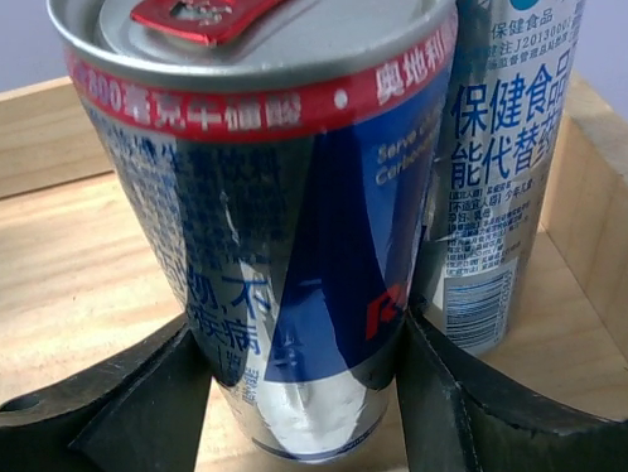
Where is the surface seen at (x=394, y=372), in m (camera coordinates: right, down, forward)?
(0.022, 0.037, 0.132)

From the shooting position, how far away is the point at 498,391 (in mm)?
82

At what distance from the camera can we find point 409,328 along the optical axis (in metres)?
0.121

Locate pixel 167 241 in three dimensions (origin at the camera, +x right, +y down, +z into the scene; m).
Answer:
(-0.024, 0.001, 0.081)

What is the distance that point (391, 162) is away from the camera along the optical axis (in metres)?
0.071

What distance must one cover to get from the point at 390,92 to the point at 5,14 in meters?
0.359

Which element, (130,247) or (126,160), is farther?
(130,247)

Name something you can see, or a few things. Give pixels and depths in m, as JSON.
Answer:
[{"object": "blue-and-silver can", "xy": [274, 207], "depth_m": 0.069}]

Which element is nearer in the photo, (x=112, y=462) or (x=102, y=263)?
(x=112, y=462)

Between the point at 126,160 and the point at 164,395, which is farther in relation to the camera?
the point at 164,395

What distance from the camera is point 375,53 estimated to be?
0.196 ft

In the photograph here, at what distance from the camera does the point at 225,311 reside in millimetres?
90

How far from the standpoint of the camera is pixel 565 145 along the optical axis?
0.169 m

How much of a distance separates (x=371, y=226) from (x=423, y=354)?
0.040 metres

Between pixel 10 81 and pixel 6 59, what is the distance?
1.5 centimetres

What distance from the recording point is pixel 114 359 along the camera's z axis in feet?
0.328

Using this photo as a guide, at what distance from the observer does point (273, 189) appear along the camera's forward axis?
0.067 meters

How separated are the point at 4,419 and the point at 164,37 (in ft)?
0.173
